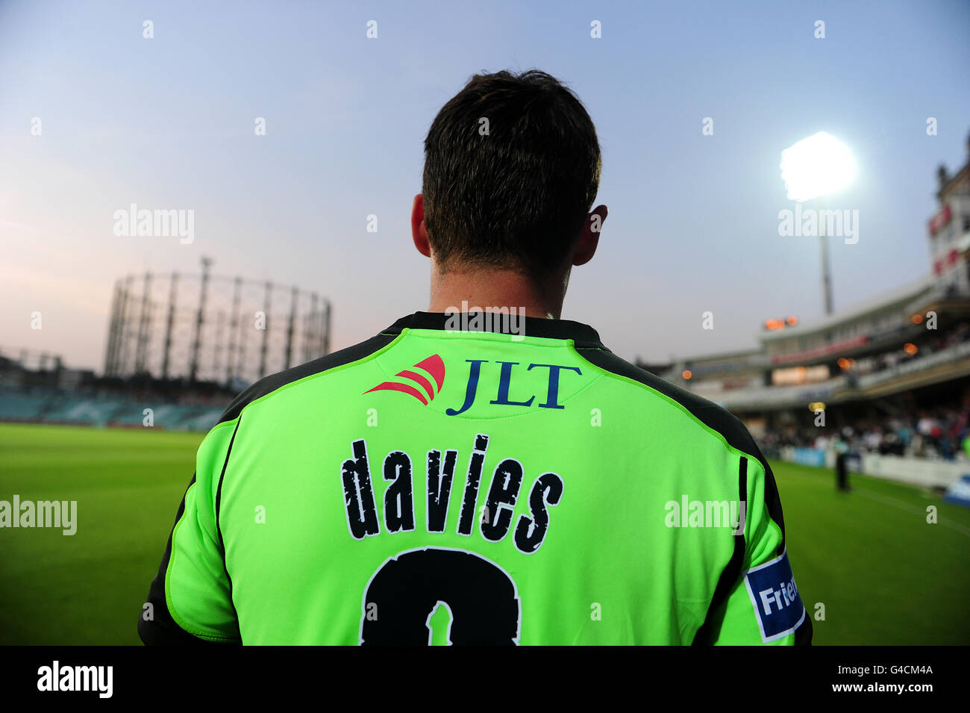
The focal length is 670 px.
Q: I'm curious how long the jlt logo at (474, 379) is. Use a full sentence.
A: Measured end to end, the jlt logo at (474, 379) is approximately 194 millimetres.
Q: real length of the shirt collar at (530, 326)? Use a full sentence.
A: Based on the photo, the length of the shirt collar at (530, 326) is estimated at 202 millimetres.
